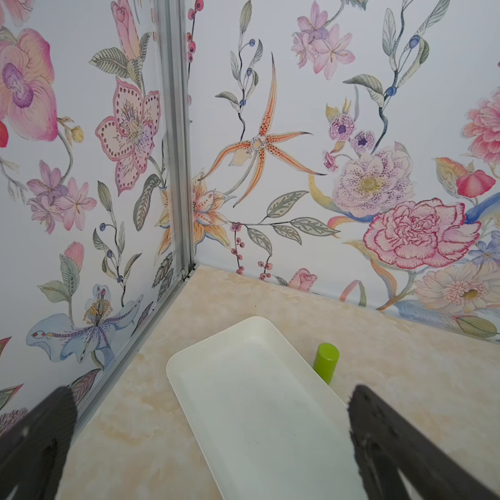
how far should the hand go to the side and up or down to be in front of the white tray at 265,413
right 2.9 in, down 11.4 in
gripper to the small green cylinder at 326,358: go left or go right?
right
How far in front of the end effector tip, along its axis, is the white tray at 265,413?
~7.4 in
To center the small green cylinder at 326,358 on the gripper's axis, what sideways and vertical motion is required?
right 6.4 in, down 9.0 in
